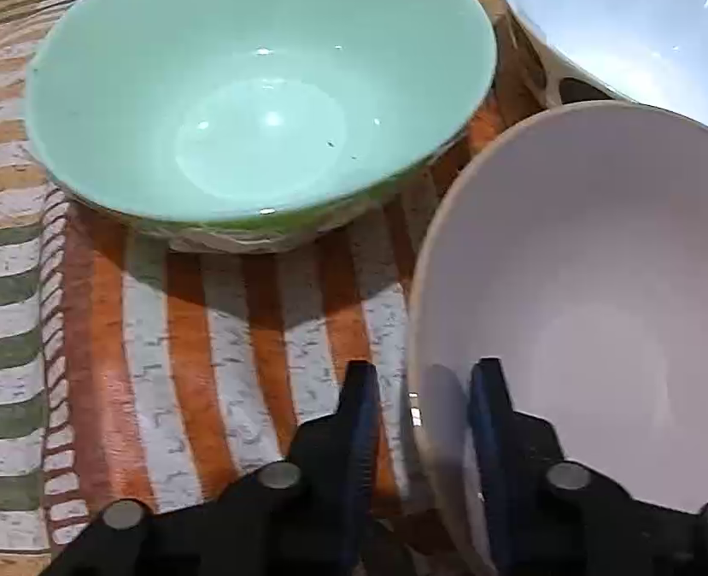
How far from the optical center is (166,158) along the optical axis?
0.166 metres

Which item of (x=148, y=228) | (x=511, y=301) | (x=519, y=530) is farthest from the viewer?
(x=511, y=301)

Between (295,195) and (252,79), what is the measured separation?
0.055m

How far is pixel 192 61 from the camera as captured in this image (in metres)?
0.171

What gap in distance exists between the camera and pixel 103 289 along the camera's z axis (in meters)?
0.137

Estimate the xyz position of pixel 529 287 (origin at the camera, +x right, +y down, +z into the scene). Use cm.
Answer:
(4.8, 0.0, 13.9)

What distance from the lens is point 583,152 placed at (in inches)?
5.13

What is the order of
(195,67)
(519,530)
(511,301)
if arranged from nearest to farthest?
(519,530)
(511,301)
(195,67)

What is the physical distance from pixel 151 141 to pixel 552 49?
137 millimetres

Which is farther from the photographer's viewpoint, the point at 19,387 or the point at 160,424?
the point at 19,387

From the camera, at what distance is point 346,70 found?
17.5cm

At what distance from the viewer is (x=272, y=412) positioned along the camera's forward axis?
127mm

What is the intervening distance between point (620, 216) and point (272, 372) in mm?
111

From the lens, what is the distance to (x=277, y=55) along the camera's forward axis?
179mm

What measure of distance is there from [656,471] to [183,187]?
173 millimetres

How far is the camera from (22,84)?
193mm

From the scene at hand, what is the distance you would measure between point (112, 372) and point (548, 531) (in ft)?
0.357

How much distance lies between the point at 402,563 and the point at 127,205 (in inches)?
4.04

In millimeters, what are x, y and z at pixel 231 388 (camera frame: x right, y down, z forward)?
(-31, 25, 126)

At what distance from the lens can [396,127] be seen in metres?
0.161

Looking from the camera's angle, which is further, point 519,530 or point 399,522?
point 399,522

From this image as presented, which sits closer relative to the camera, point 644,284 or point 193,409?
point 193,409

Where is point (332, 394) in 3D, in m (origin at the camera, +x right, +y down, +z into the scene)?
(-0.006, 0.028, 0.138)
